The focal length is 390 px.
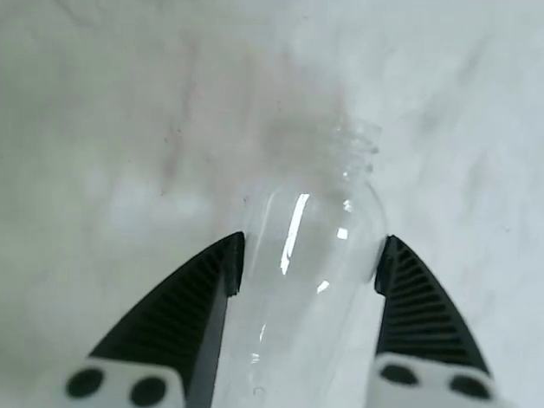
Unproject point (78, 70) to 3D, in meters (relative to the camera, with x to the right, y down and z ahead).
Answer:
(-0.061, -0.042, 0.125)

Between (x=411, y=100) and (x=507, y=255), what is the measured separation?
0.07 metres

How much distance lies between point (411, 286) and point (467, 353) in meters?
0.03

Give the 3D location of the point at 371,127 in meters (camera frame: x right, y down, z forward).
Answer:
(0.033, -0.025, 0.127)

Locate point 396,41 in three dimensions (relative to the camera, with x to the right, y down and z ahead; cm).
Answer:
(3.7, -4.9, 11.7)

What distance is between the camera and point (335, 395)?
0.580ft

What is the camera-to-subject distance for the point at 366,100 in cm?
12.4

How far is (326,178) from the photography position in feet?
0.44

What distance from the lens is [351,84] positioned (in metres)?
0.12

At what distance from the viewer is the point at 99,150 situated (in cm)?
13.5

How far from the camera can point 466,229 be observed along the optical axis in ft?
0.46

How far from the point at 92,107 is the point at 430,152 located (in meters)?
0.11

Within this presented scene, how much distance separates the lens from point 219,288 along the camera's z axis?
110 millimetres

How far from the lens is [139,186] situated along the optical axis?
13.9 cm

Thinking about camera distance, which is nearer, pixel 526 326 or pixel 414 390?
pixel 414 390

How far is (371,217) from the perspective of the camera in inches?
5.43

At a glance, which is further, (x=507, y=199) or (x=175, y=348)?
(x=507, y=199)

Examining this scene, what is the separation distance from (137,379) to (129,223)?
0.08m

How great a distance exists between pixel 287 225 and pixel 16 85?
0.326 ft

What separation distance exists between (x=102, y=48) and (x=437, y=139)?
11.0 centimetres

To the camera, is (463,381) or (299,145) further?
(299,145)
